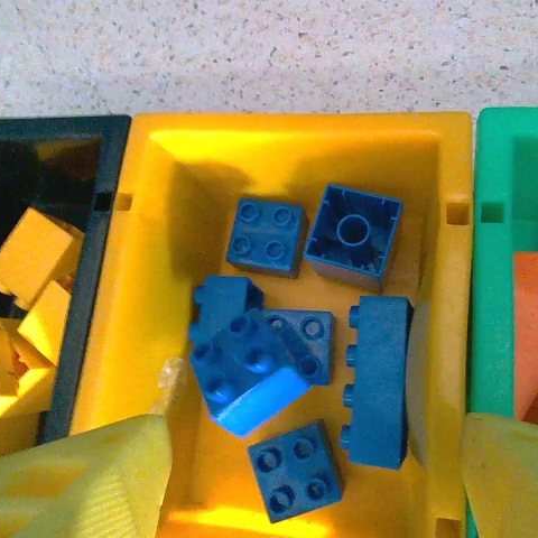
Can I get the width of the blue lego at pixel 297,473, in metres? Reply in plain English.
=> That'd be about 0.03m.
